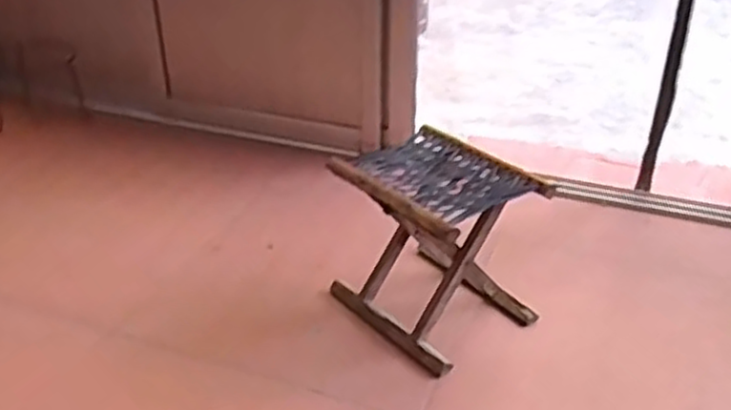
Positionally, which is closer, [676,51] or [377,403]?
[377,403]

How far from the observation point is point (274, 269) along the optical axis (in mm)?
1527

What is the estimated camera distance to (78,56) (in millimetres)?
2038

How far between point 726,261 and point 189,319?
107.1 centimetres

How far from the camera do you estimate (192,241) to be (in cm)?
162.1

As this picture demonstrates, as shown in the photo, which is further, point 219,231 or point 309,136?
point 309,136

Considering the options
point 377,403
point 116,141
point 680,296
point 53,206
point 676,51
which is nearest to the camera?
point 377,403

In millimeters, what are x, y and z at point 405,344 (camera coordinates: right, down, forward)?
(69, 244, 1307)

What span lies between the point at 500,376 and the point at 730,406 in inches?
14.28

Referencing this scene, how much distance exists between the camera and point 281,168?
186.5cm

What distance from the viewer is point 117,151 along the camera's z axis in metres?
1.92

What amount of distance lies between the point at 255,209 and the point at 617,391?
2.939 feet

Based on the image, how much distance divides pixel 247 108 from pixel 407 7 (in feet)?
1.63

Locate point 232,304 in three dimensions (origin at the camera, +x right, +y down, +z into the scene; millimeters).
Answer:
(-250, 187, 1404)

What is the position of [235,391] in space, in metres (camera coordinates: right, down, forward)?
(-0.201, 0.287, 1.152)

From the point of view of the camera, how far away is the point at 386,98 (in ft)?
6.14

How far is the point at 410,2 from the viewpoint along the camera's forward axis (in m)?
1.77

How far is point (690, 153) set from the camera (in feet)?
7.21

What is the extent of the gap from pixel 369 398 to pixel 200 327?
332 mm

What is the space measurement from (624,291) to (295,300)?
0.63 meters

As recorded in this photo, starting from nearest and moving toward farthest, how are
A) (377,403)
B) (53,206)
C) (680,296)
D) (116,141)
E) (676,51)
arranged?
(377,403) < (680,296) < (676,51) < (53,206) < (116,141)

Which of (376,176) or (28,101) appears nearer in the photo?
(376,176)

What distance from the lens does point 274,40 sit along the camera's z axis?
1879mm
